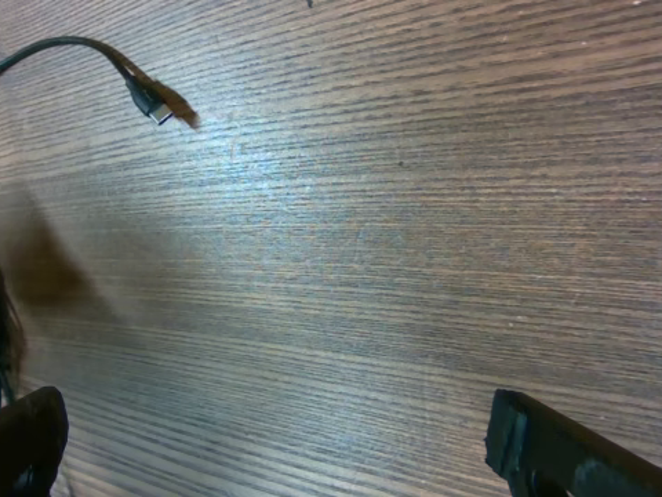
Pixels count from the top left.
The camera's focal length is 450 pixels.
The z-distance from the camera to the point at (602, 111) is 12.4 centimeters.
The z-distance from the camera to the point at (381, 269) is 15.6 centimeters.
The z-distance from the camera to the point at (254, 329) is 18.1 centimeters.
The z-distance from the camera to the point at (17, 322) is 25.5 centimeters.
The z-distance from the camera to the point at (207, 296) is 18.9 centimeters.
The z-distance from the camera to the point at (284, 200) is 16.7 centimeters.
